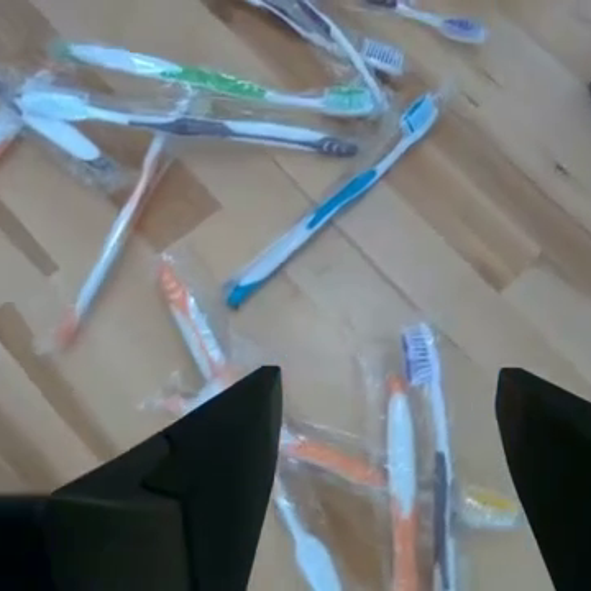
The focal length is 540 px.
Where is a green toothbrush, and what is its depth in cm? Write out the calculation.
Location: (345, 100)
Opposite edges: (53, 53), (374, 106)
Size in the image = sqrt((374 - 53)^2 + (106 - 53)^2) = 325 px
Real size ≈ 19.8 cm
Depth = focal length * real size / size in the image = 540 * 19.8 / 325 = 32.9 cm
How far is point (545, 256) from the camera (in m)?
0.33
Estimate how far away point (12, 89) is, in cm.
30.8
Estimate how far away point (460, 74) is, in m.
0.37
